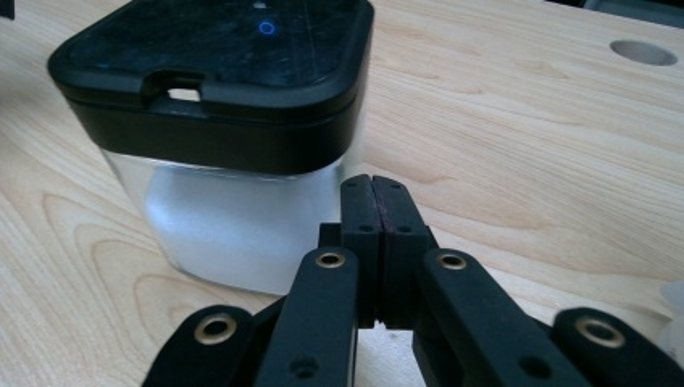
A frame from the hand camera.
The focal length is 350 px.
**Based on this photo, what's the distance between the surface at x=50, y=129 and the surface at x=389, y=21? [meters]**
0.278 meters

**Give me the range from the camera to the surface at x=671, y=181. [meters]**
0.185 meters

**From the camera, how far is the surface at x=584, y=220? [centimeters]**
16.5 centimeters

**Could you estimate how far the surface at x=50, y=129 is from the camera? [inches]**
8.0 inches

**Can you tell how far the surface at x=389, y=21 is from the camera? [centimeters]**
32.8 centimeters

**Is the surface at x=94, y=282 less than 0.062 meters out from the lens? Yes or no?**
no

